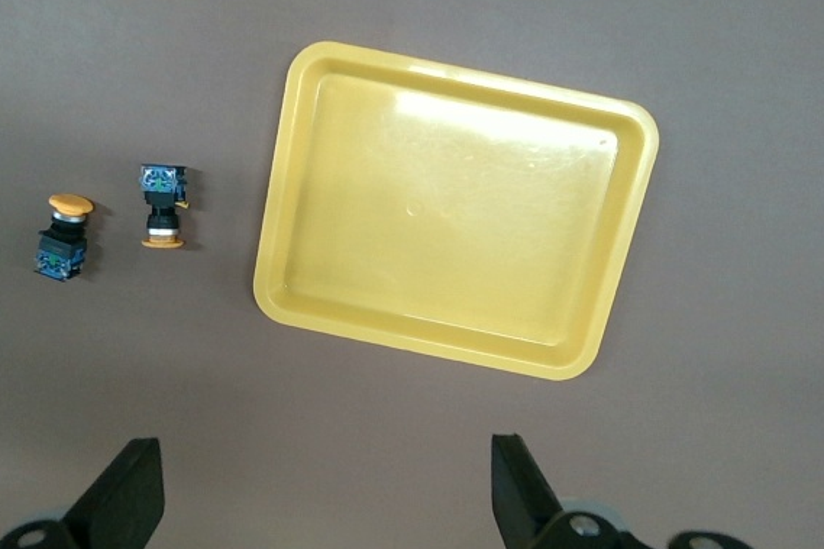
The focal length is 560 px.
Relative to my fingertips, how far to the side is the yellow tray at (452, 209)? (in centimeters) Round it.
10 centimeters right.
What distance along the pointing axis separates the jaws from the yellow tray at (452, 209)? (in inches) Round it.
Approx. 15 inches.
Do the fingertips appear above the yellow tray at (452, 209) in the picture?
No.
